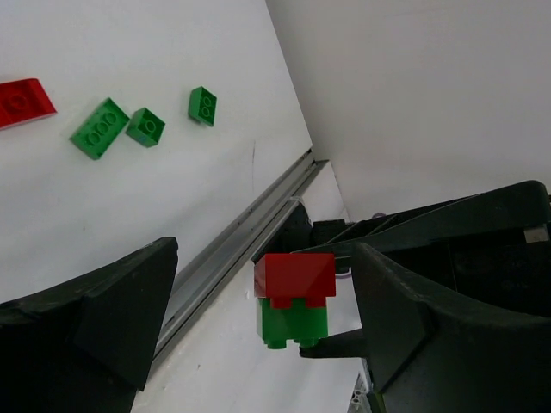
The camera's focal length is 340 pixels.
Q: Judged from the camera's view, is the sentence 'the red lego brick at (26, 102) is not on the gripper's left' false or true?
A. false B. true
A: A
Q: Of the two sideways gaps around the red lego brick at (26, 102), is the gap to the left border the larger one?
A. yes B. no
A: B
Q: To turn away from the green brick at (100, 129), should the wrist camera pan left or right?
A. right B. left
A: A
